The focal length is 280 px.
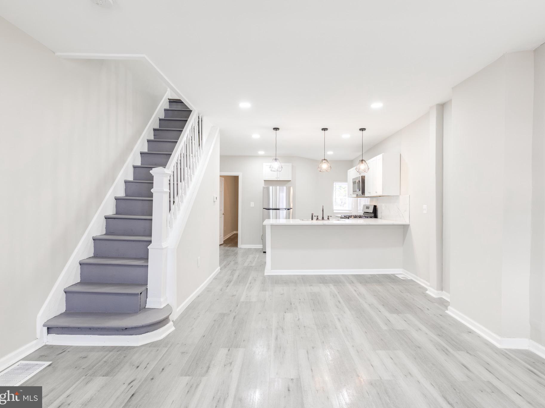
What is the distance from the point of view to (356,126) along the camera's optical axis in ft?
14.9

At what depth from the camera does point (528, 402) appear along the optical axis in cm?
164

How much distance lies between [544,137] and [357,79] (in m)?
1.67

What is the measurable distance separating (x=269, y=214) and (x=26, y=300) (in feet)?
16.9

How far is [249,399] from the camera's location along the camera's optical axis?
1715mm

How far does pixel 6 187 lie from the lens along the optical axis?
6.85ft

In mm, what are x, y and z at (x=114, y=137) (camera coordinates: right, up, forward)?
(-1944, 820, 3459)

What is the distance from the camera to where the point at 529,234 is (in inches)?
89.5

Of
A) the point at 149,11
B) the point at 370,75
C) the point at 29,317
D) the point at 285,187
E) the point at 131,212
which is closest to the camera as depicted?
the point at 149,11

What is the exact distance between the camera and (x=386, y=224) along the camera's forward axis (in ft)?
15.2

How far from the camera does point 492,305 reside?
240 centimetres

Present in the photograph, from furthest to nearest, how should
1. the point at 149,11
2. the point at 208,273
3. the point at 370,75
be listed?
the point at 208,273, the point at 370,75, the point at 149,11

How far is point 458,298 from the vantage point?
287cm

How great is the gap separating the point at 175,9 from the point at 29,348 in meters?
2.81

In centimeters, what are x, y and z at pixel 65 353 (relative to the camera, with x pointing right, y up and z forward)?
(-166, -121, 228)

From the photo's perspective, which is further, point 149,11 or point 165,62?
point 165,62

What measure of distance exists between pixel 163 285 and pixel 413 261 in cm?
366

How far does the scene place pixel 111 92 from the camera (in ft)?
11.0

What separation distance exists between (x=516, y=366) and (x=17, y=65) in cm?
443

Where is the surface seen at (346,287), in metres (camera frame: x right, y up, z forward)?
(1.07, -1.21, 3.93)

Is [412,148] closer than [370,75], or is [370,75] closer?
[370,75]

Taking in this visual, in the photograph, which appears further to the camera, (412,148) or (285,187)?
(285,187)

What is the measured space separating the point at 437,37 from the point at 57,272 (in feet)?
12.6
